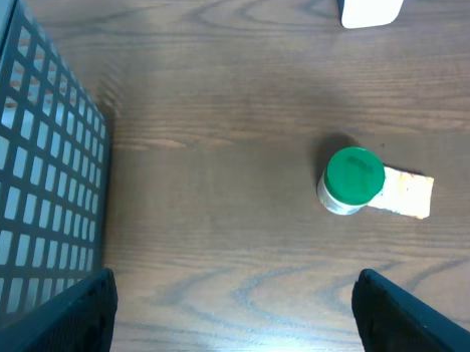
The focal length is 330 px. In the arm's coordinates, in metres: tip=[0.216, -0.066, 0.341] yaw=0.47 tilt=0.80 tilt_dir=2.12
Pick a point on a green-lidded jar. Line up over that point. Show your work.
Green-lidded jar: pixel (351, 182)
Where the gripper would land: (252, 288)
Gap right in the picture ≈ 0.114 m
Gap up in the picture ≈ 0.115 m
Picture right, in the arm's axes = (cos(yaw), sin(yaw)) = (cos(0.47), sin(0.47)) = (0.892, 0.453)
Picture up, in the arm's axes = (-sin(yaw), cos(yaw)) = (-0.453, 0.892)
Move = gap right × picture right + gap up × picture up = 0.114 × (0.892, 0.453) + 0.115 × (-0.453, 0.892) = (0.050, 0.154) m
Target = tip + move = (0.216, -0.066) + (0.050, 0.154) = (0.266, 0.088) m
Length of the move = √(0.050² + 0.154²) = 0.162 m
Lined up before moving (within 0.02 m)? 0.162 ≥ 0.02, so no
